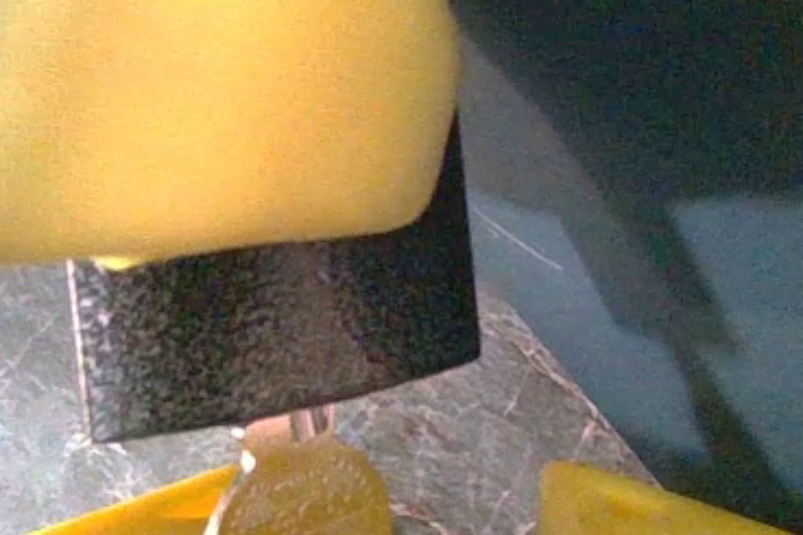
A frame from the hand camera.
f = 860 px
Up or down in the image: which way must the pale key seen at x=295, y=522 move to reach the small padlock seen at x=278, y=326?
(A) down
(B) up
-> B
Which way along the left-right axis of the frame is the hand from the small padlock seen at x=278, y=326?
(A) left
(B) right
-> B
